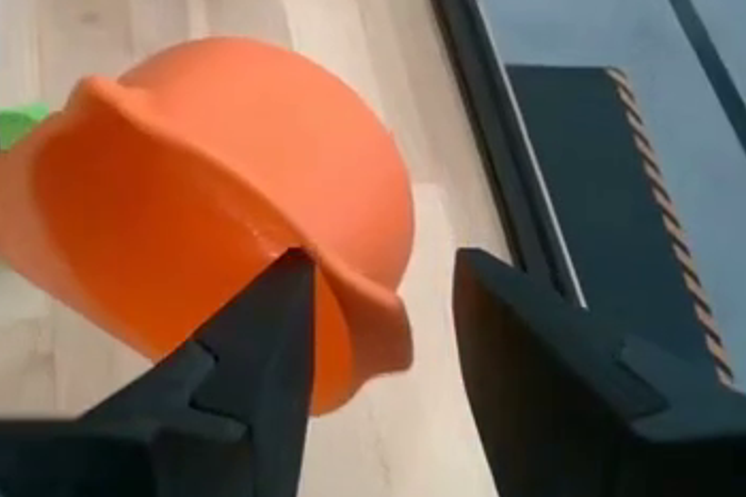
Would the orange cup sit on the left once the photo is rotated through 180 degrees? no
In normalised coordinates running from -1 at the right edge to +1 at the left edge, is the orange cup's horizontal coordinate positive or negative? positive
